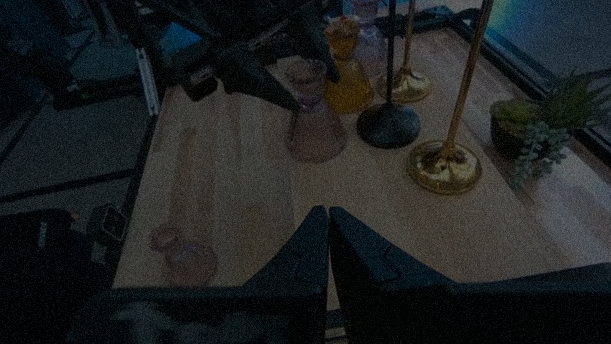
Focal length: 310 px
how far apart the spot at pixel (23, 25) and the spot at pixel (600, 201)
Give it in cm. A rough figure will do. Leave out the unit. 384
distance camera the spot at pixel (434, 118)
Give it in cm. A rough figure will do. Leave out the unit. 35
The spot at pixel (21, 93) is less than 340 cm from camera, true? Yes
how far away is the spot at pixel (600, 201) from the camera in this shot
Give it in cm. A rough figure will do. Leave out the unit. 41
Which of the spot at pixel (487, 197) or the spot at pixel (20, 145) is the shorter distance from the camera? spot at pixel (487, 197)
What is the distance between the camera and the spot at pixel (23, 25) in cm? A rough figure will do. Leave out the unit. 267
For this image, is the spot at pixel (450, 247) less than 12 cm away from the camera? No
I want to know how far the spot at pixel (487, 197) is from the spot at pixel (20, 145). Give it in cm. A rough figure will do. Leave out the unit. 287
